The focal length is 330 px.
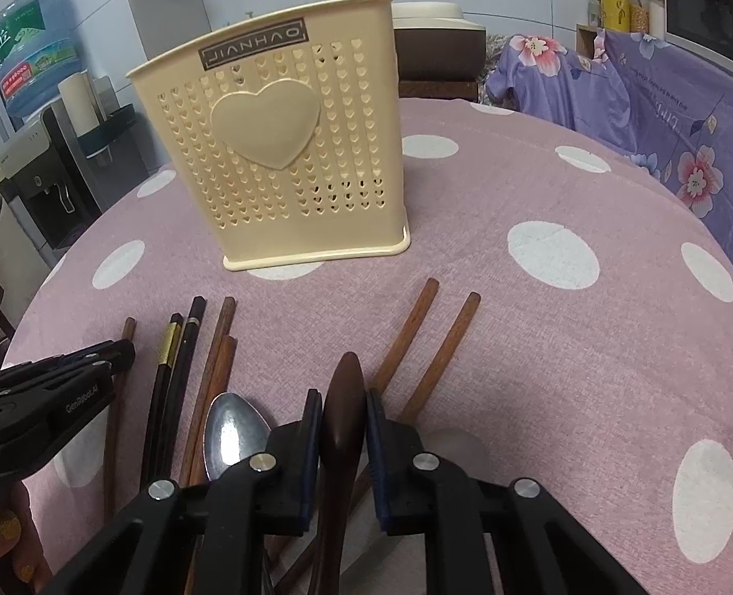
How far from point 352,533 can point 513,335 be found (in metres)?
0.122

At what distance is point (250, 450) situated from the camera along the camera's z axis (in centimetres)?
11.9

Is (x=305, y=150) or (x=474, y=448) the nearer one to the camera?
(x=474, y=448)

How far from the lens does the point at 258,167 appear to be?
0.549 feet

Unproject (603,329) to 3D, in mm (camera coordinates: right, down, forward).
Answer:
(136, 16, 154)

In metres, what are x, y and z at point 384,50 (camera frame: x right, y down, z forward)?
(0.011, -0.113, 0.121)

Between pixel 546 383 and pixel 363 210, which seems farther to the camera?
pixel 363 210

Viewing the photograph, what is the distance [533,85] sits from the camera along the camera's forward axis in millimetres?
525

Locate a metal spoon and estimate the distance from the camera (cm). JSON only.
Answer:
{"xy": [235, 441], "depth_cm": 12.1}

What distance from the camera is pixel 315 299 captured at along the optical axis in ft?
0.638

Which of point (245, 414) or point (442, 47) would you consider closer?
point (245, 414)

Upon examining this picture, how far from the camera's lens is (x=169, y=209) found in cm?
32.1

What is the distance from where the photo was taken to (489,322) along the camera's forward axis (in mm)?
168

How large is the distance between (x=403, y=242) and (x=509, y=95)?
23.44 inches

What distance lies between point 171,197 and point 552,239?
401 millimetres

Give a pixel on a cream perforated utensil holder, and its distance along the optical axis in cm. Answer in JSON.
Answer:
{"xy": [278, 159], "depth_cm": 16.4}

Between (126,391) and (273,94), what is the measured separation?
19.1cm

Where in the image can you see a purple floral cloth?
(668, 127)

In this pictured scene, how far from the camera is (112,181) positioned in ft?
2.263

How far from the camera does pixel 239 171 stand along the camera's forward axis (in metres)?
0.170
